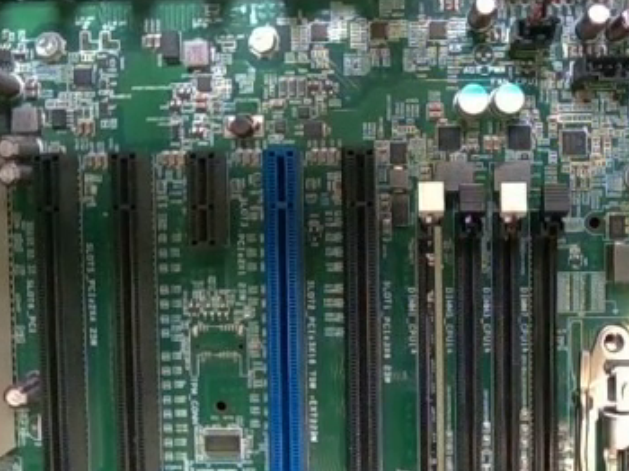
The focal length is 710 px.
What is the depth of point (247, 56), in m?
0.192
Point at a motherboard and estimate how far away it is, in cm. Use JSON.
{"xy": [259, 261], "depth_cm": 19.4}
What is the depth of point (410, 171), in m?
0.192
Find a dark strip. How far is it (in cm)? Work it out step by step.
Location: (56, 171)
Edges: (39, 323), (84, 321)
Size in the image = sqrt((84 - 39)^2 + (323 - 321)^2) = 45 px
Actual size ≈ 1.2 cm
Distance from the camera = focal length * actual size / size in the image = 710 * 1.2 / 45 = 18.9 cm
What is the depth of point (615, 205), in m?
0.191
